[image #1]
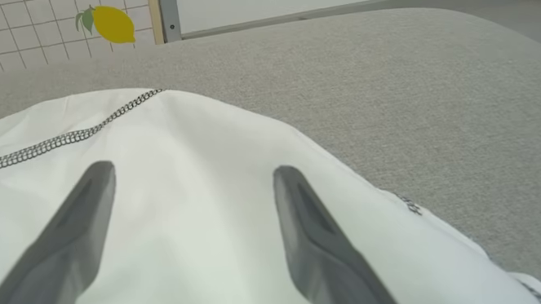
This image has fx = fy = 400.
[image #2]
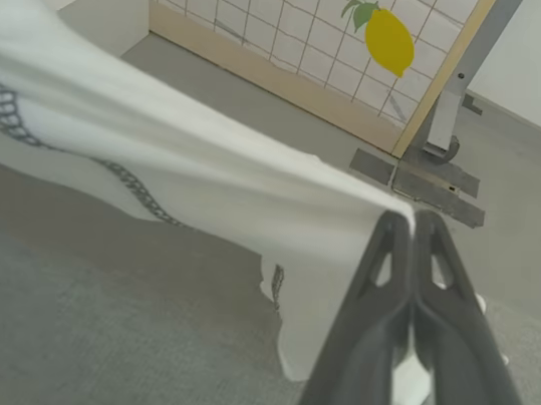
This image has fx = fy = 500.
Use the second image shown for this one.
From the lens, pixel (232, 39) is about 813 mm away.
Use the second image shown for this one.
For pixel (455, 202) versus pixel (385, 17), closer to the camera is pixel (385, 17).
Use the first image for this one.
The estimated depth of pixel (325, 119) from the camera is 265 mm.
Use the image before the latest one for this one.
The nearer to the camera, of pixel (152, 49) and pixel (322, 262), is pixel (322, 262).
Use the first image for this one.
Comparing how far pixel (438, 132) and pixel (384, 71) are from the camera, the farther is pixel (384, 71).
